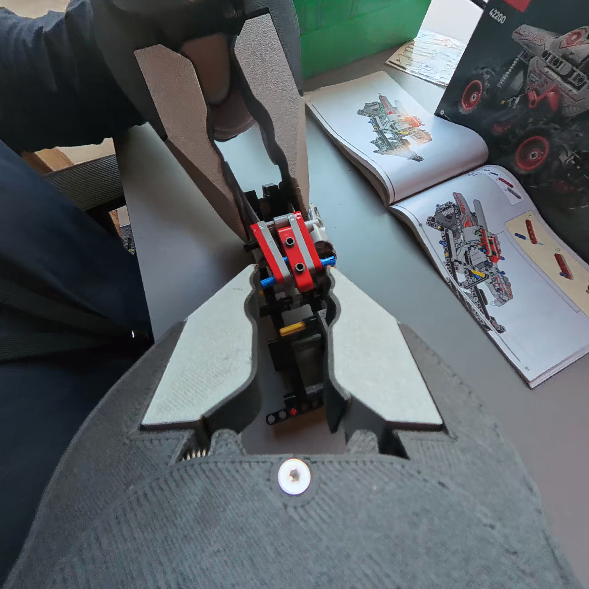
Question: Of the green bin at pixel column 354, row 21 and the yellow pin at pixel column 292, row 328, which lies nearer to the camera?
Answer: yellow pin

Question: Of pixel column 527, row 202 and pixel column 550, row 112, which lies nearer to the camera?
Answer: pixel column 550, row 112

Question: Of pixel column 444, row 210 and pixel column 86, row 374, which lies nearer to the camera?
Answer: pixel column 86, row 374

